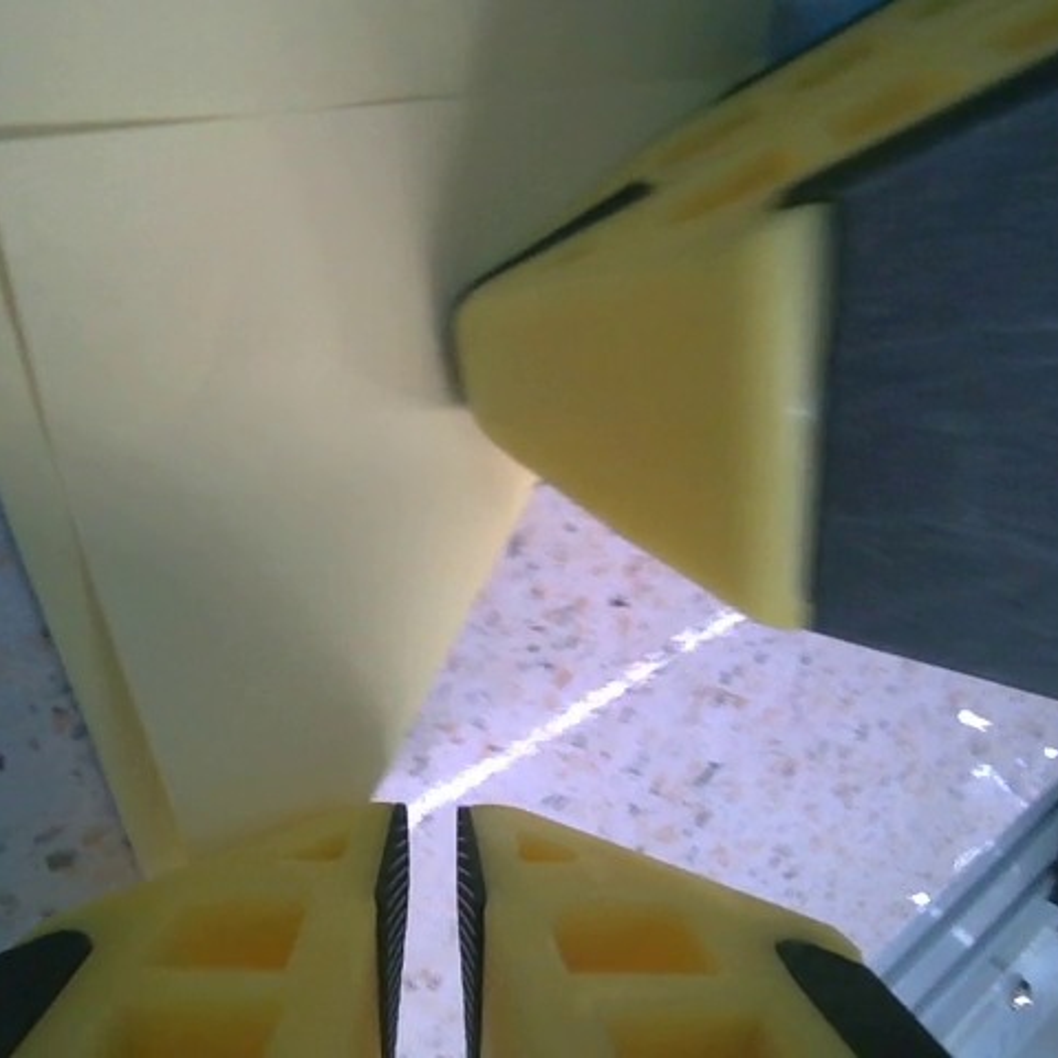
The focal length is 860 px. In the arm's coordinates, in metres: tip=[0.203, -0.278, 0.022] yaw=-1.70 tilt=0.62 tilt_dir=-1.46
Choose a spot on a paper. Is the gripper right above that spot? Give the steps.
Paper: at (225, 419)
Spot straight below the gripper: (373, 785)
Gap right in the image ~ -0.015 m
Gap up in the image ~ 0.046 m
Image right, in the arm's axes = (cos(yaw), sin(yaw)) = (cos(-1.70), sin(-1.70)) = (-0.129, -0.992)
Image up, in the arm's axes = (-sin(yaw), cos(yaw)) = (0.992, -0.129)
Move = gap right * image right + gap up * image up = -0.015 * (-0.129, -0.992) + 0.046 * (0.992, -0.129) = (0.048, 0.009) m
New position = tip + move = (0.203, -0.278) + (0.048, 0.009) = (0.251, -0.269) m
Length of the move = sqrt(0.048**2 + 0.009**2) = 0.049 m
Lined up (within 0.02 m)? 0.049 >= 0.02, so no
